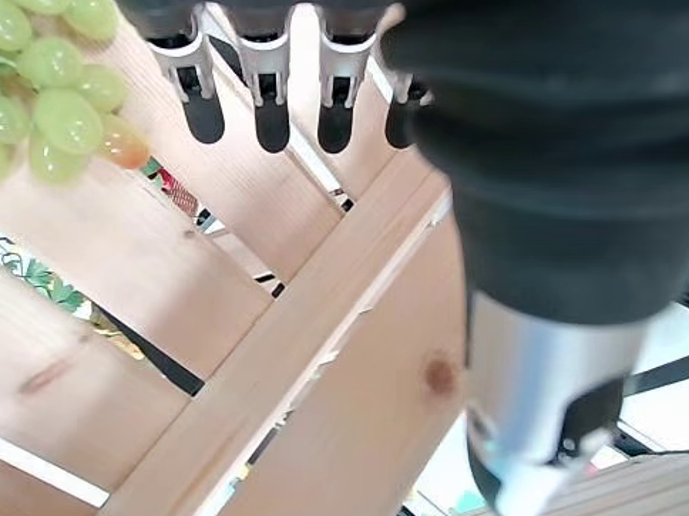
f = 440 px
Tell me the distance from the camera to pixel (165,424). Answer in millimetres. Just the number. -> 250
how far between pixel (217,356) and pixel (71,273)
Answer in millimetres. Just the number. -> 94
What's the range from the camera to pixel (71,273) (millimetres)? Just the number. -> 219
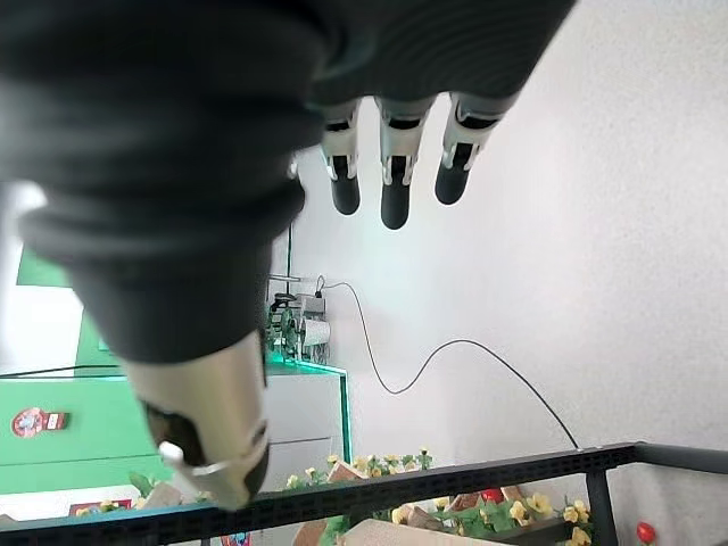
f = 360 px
Tell me the distance from the camera to pixel (181,470). Answer in millimetres. Just the number. -> 78
how far between pixel (156,371) and pixel (633,183)
Answer in millimetres. Just the number. -> 897
What's the range from the camera to pixel (491,233) (millimetres)? Just the number. -> 1066
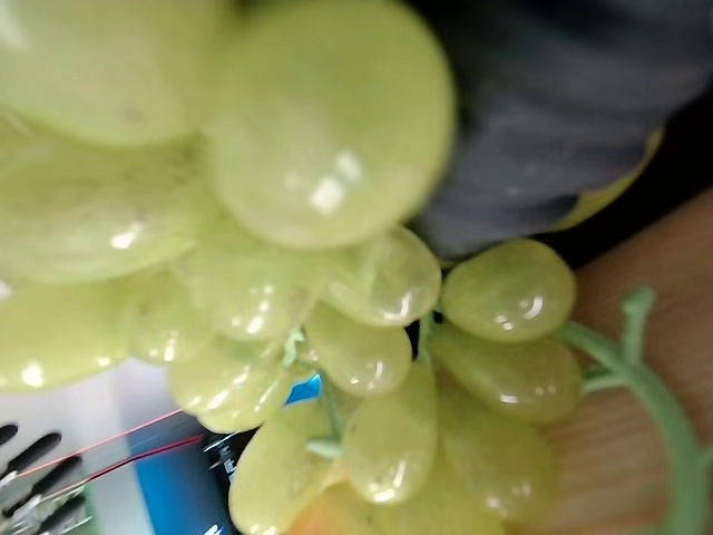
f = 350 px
Tell me the distance from the camera to pixel (367,165). Answer in millimetres. Just the number. -> 53
how far between pixel (379,381) and pixel (656,427)
Answer in millimetres. Just the number. -> 59
What's the range from the camera to pixel (202,193) (millimetres)? Just the number. -> 58
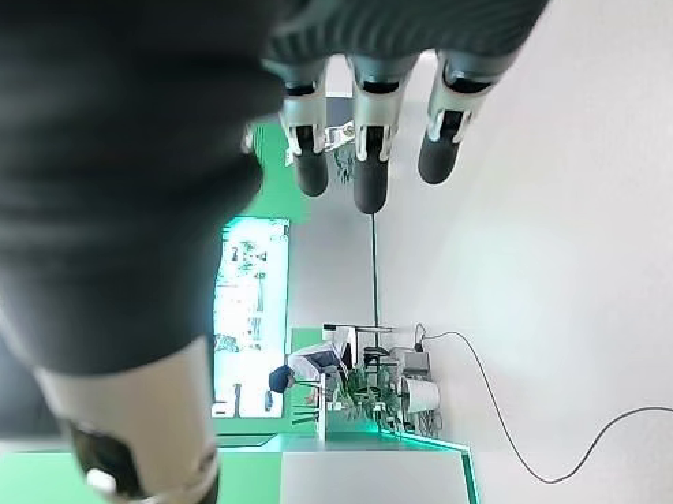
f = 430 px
Tell me the distance from the camera to pixel (482,58). Answer in millimetres. Just the number. -> 97
how far between pixel (470,366) and pixel (49,142)
Answer in millimetres. Just the number. -> 2162
What's the range from the camera to pixel (488,78) (millimetres)? Just the number. -> 121
